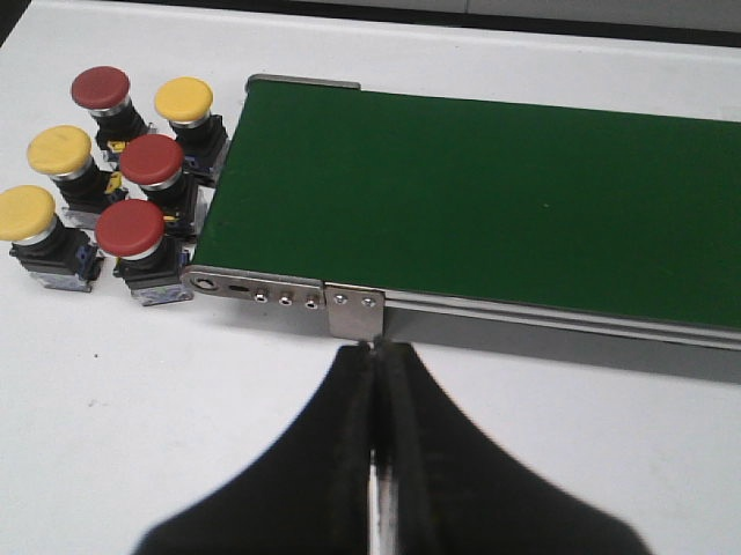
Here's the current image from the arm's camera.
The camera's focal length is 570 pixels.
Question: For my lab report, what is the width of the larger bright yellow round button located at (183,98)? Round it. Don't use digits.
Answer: four centimetres

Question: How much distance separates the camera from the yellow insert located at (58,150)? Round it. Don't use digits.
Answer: thirty-five centimetres

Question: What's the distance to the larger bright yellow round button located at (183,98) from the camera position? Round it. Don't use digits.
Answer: thirty-eight centimetres

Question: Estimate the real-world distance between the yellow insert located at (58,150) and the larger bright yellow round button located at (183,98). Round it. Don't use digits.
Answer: eight centimetres

